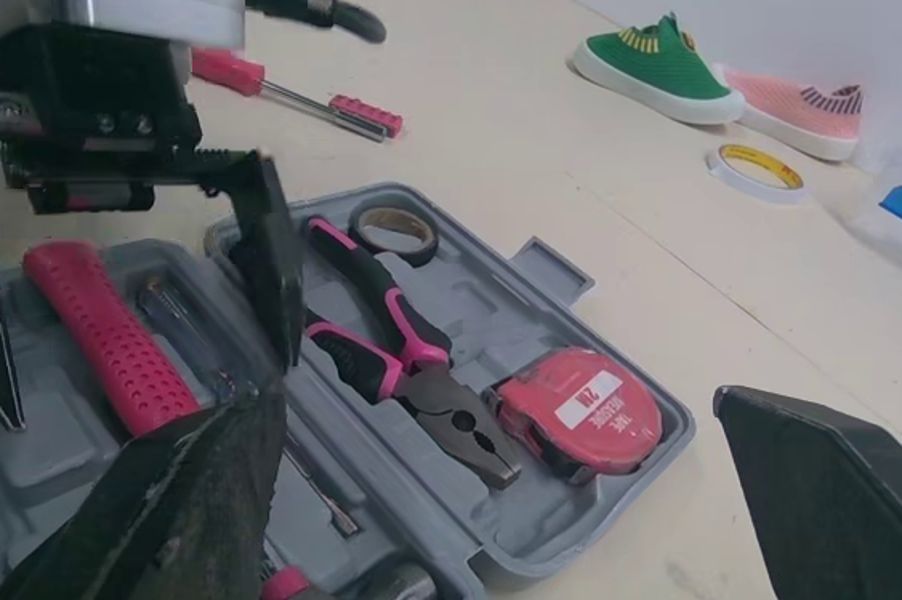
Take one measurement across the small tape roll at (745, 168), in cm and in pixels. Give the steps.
Actual span ≈ 9.1 cm
Edges: (710, 154), (806, 194)
Span in pixels = √((806 − 710)² + (194 − 154)²) = 104 px
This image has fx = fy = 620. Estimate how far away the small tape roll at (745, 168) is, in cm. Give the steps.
Distance from the camera = focal length × actual span ÷ span in pixels = 620 × 9.1 ÷ 104 = 54.2 cm
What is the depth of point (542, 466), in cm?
23.7
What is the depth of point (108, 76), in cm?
16.2
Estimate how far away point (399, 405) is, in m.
0.24
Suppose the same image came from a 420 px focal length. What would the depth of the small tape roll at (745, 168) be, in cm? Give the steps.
Distance from the camera = focal length × actual span ÷ span in pixels = 420 × 9.1 ÷ 104 = 36.8 cm
